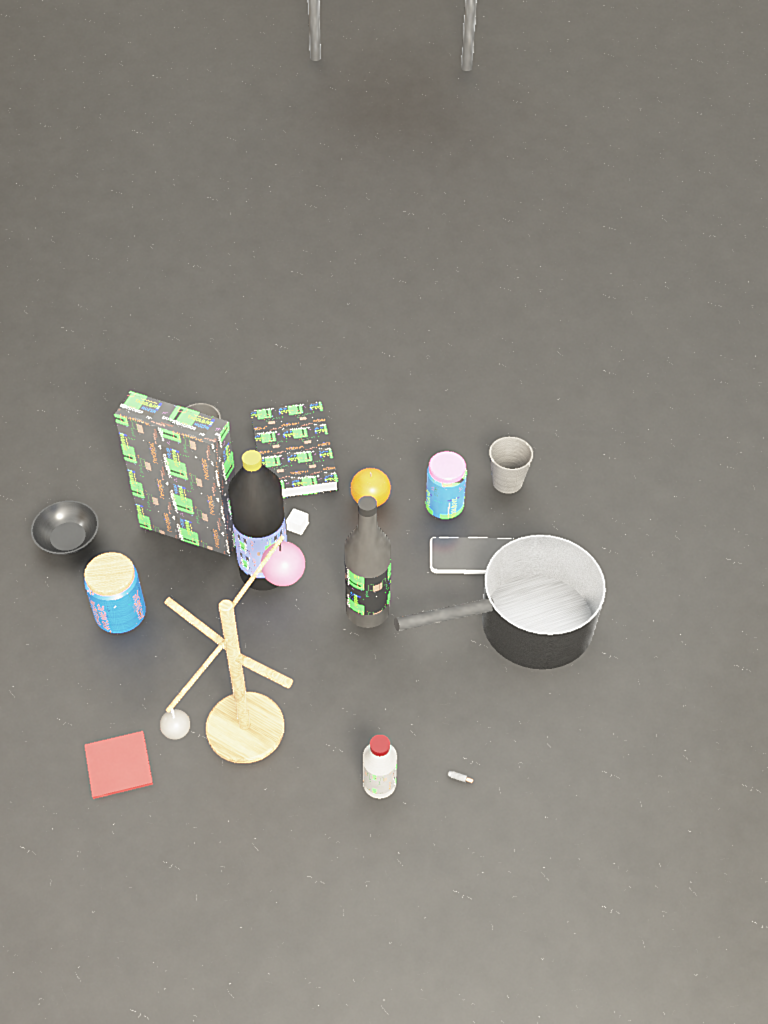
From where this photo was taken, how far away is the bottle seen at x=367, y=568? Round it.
About 211 cm
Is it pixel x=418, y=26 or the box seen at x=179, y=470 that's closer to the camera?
The box seen at x=179, y=470
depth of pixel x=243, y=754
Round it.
About 208 cm
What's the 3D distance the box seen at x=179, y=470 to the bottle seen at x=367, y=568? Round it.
About 36 cm
